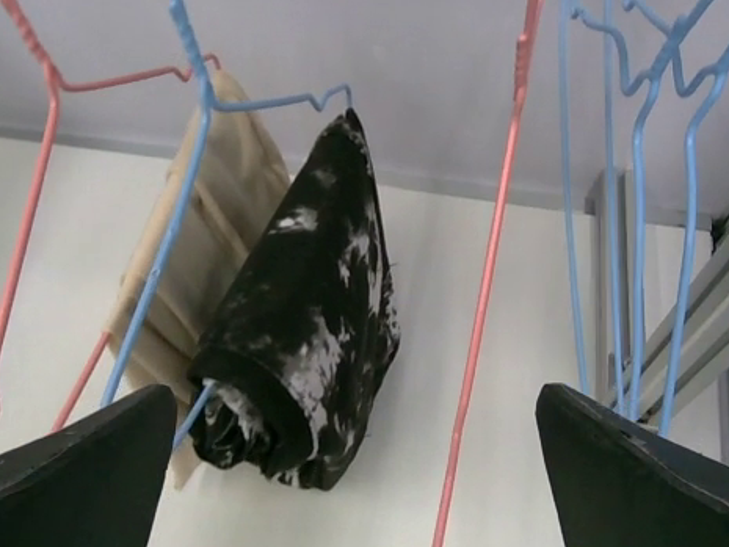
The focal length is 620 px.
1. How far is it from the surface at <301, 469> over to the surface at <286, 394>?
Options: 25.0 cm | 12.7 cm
25.0 cm
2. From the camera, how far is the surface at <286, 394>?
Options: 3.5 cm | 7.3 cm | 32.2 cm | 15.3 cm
32.2 cm
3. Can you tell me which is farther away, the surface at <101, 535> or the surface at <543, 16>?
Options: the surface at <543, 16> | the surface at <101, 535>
the surface at <543, 16>
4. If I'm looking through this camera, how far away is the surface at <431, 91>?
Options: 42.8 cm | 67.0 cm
67.0 cm
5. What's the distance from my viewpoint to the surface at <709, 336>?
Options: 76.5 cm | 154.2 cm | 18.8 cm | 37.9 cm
37.9 cm
